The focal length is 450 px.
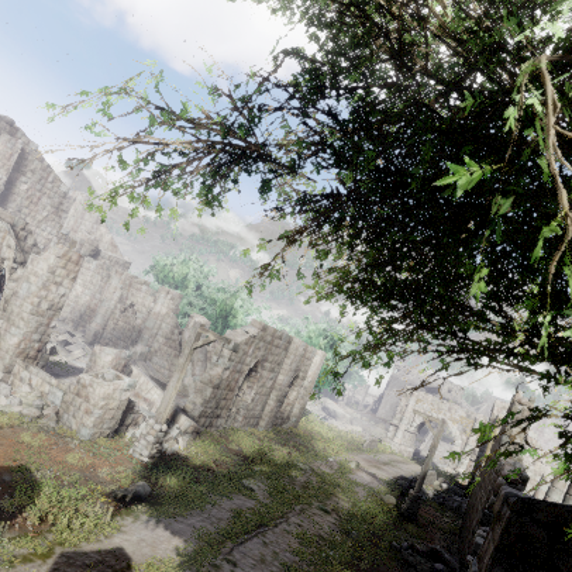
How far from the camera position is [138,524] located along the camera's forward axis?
32.1 feet

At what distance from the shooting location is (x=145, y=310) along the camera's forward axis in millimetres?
31841

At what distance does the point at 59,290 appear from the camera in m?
16.6

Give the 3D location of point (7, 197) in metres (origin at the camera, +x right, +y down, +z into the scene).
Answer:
(-18.86, -5.88, 29.06)

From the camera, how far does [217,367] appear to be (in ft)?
67.7

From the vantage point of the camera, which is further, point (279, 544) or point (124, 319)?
point (124, 319)

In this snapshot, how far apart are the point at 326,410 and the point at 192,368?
147ft

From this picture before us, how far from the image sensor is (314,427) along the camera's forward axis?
3521 cm

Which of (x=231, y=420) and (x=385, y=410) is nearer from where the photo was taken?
(x=231, y=420)

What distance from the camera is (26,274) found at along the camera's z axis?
16332 mm

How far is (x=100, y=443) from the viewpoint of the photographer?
13.7 m

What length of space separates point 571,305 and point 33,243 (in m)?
23.2

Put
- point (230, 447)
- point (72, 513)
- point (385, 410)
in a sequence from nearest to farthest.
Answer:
point (72, 513), point (230, 447), point (385, 410)

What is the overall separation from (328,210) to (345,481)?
20773 millimetres

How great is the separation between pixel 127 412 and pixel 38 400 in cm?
296

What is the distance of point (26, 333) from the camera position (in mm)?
15777

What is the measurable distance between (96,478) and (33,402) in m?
4.62

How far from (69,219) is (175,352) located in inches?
904

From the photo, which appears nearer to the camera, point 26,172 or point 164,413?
point 164,413

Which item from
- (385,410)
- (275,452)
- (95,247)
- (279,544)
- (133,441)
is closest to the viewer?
(279,544)

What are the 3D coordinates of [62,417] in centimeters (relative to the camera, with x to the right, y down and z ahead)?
(-736, 435, 1396)

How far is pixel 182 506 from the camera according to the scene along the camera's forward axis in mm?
11473

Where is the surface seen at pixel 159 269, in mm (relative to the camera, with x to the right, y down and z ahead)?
(-13644, -1603, 47185)
